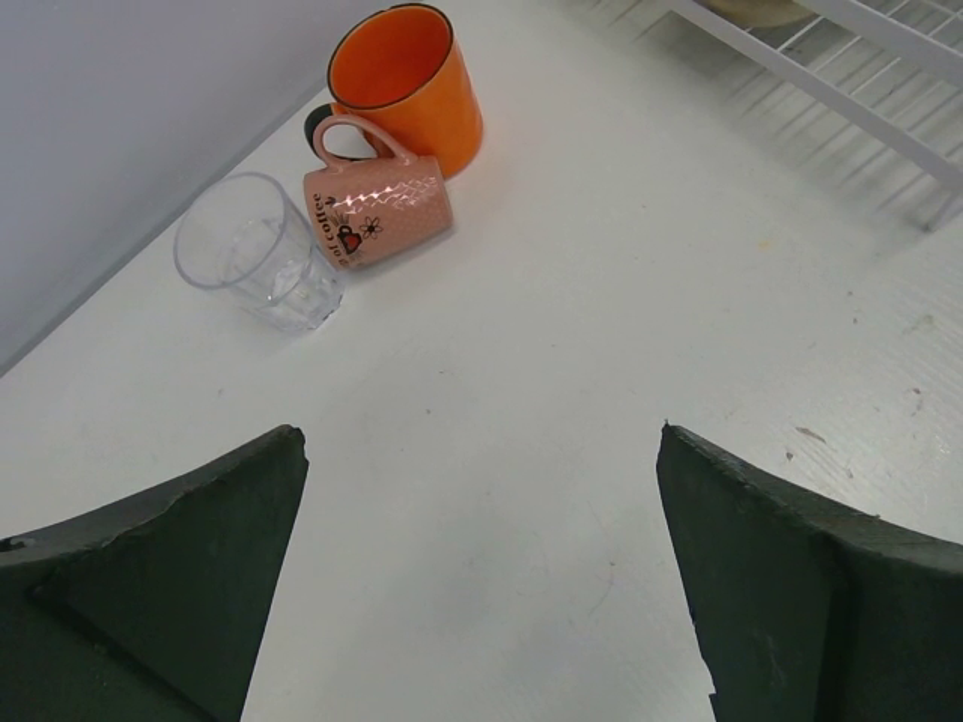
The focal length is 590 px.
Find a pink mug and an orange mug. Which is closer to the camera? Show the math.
Pink mug: pixel (372, 209), depth: about 37.9 cm
Orange mug: pixel (396, 68), depth: about 42.2 cm
Compare the depths: 37.9 < 42.2
Closer to the camera: pink mug
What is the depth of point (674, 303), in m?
0.359
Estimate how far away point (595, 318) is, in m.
0.371
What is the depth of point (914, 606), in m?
0.061
